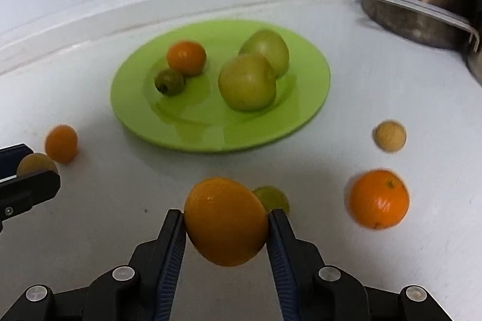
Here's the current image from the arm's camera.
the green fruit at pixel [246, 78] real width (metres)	0.048
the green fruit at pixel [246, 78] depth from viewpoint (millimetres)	239
